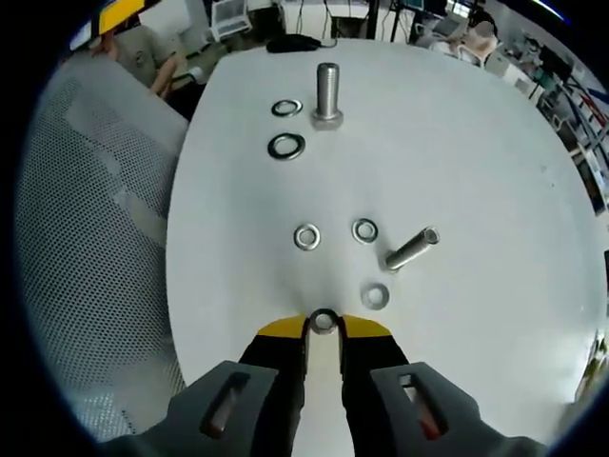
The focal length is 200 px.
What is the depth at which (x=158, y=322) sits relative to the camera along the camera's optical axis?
13.4 centimetres

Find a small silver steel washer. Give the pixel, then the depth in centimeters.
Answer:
(324, 319), 12.3 centimeters

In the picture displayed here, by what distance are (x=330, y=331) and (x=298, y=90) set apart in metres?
0.265

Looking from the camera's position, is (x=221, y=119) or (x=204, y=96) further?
(x=204, y=96)

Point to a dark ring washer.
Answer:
(285, 146)

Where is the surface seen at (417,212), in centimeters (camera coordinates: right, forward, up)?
(8.2, 15.0, 1.2)

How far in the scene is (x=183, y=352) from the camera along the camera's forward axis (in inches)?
4.42

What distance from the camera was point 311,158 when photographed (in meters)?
0.171

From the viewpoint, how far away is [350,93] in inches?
8.34

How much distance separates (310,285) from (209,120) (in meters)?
0.231

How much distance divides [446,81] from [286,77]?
307 mm

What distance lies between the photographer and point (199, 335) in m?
0.119

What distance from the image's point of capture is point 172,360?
0.129 metres

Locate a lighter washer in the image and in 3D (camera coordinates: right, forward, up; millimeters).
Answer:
[285, 108], at (-36, 201, 137)

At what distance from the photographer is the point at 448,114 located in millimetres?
205

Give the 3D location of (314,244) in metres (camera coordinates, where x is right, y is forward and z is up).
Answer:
(-0.002, 0.143, -0.011)

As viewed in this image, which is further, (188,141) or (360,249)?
(188,141)

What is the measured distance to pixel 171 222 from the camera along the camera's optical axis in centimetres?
15.3

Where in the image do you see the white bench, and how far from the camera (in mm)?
(457, 143), 183 mm

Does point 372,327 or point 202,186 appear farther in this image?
point 202,186

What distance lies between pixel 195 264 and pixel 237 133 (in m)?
0.140
